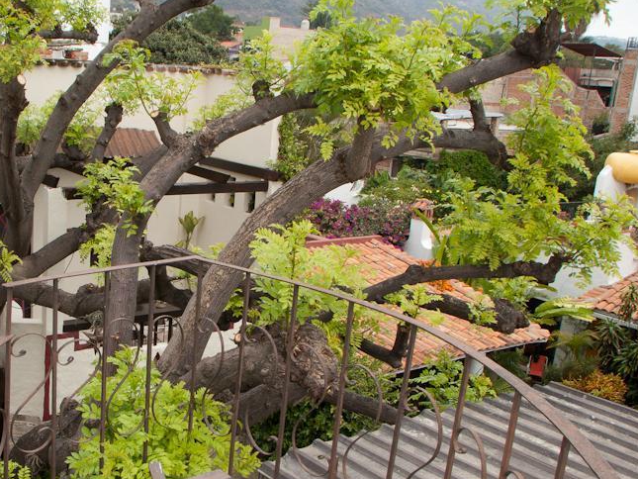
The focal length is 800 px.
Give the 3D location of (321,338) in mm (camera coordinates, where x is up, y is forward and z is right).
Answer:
(-808, 6485, 8)

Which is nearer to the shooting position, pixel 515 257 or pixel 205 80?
pixel 515 257

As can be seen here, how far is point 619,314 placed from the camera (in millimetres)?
14403

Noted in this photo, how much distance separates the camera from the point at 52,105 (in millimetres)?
9361

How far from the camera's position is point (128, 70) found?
735 cm

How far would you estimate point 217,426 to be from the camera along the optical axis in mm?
4509

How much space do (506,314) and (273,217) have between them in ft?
9.38

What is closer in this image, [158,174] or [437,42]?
[437,42]

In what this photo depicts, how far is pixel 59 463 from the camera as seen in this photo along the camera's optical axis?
702 cm

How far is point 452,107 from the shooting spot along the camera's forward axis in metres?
6.77

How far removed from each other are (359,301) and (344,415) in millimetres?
5919

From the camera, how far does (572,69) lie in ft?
125

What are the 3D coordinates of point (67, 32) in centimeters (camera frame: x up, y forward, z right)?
(210, 805, -256)

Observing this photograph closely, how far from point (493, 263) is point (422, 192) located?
16019mm

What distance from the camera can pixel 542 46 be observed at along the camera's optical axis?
7.20 metres

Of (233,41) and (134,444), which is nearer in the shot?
(134,444)

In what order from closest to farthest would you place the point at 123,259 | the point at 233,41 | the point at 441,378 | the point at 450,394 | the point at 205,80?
the point at 441,378 → the point at 123,259 → the point at 450,394 → the point at 205,80 → the point at 233,41

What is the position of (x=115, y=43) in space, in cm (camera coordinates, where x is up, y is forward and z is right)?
(173, 706, -181)

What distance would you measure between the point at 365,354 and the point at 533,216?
195 cm

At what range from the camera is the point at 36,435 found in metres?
6.84

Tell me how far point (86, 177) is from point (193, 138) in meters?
1.17

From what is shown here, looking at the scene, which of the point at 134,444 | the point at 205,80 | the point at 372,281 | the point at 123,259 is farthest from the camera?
the point at 205,80

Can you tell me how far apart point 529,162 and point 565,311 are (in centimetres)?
235
